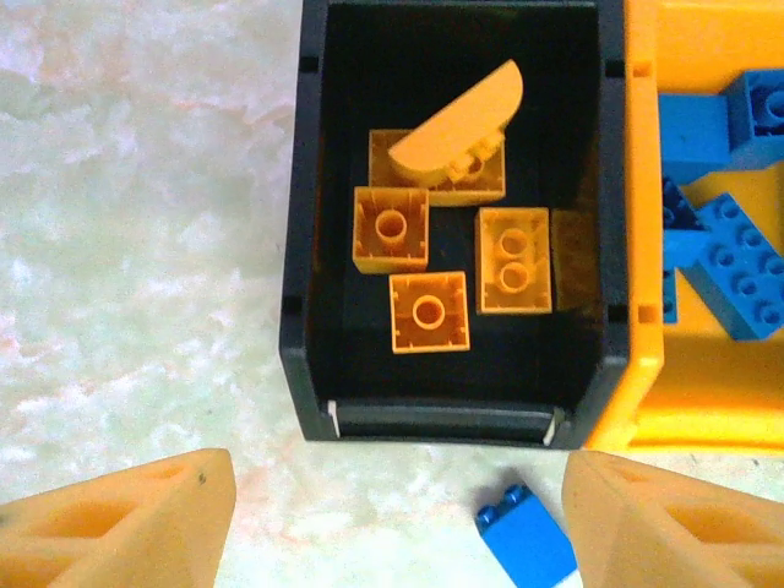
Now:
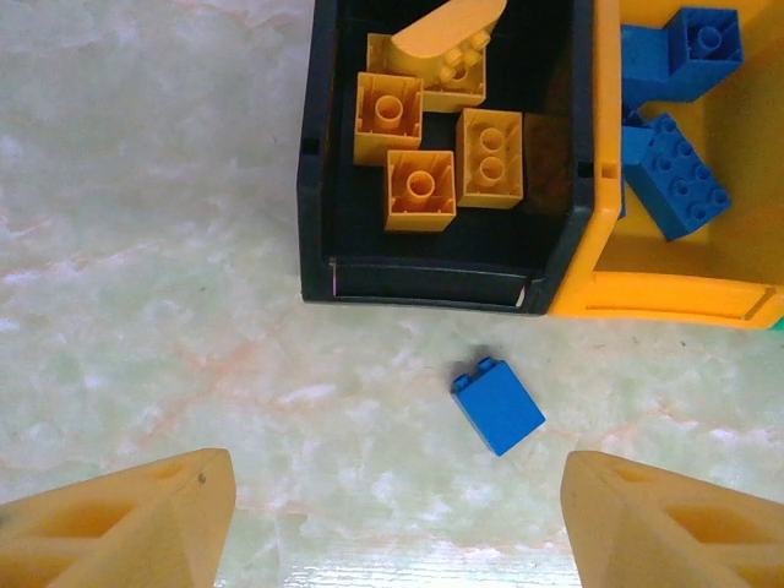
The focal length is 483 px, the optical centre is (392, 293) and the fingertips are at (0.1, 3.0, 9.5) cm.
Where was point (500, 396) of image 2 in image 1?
[531, 537]
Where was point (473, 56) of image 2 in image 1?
[488, 152]
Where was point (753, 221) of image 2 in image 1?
out of view
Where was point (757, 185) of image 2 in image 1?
out of view
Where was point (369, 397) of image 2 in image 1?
[385, 527]
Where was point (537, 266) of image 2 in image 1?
[566, 404]
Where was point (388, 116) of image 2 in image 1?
[391, 235]
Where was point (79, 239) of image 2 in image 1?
[87, 363]
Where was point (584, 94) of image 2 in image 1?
[615, 219]
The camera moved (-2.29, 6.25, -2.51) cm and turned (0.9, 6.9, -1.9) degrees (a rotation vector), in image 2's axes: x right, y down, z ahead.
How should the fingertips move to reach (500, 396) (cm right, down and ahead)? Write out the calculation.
Match in image 1: (531, 537)
Lens distortion: small
Corrected for the turn = (531, 537) rotated by (-0.9, -6.9, 1.9) degrees = (463, 544)
Parallax in y = 544 − 396 = 148 px
Pixels from centre = 544 − 293 = 251 px
Depth = (focal length × move down − pixels from centre × move ahead) ÷ parallax = (483 × 6.25 − 251 × (-2.51)) ÷ 148 = (3018.75 − (-630.01)) ÷ 148 = 3648.76 ÷ 148 = 24.7 cm
Right of the camera = (x − centre x) × depth ÷ focal length = (500 − 392) × 24.7 ÷ 483 = 5.5 cm
Down from the camera = (y − centre y) × depth ÷ focal length = (396 − 293) × 24.7 ÷ 483 = 5.3 cm
From the fingertips = (right, down, depth) − fingertips = (5.5, 5.3, 24.7) − (0.1, 3.0, 9.5) = (5.4, 2.3, 15.2) cm
Between the fingers? no
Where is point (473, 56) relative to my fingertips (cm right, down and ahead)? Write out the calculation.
Match in image 1: (488, 152)
Lens distortion: small
Corrected for the turn = (488, 152) rotated by (-0.9, -6.9, 1.9) degrees = (433, 165)
Parallax in y = 165 − 56 = 109 px
Pixels from centre = 165 − 293 = -128 px
Depth = (focal length × move down − pixels from centre × move ahead) ÷ parallax = (483 × 6.25 − (-128) × (-2.51)) ÷ 109 = (3018.75 − 321.28) ÷ 109 = 2697.47 ÷ 109 = 24.7 cm
Right of the camera = (x − centre x) × depth ÷ focal length = (473 − 392) × 24.7 ÷ 483 = 4.1 cm
Down from the camera = (y − centre y) × depth ÷ focal length = (56 − 293) × 24.7 ÷ 483 = -12.1 cm
From the fingertips = (right, down, depth) − fingertips = (4.1, -12.1, 24.7) − (0.1, 3.0, 9.5) = (4.0, -15.1, 15.2) cm
Between the fingers? no
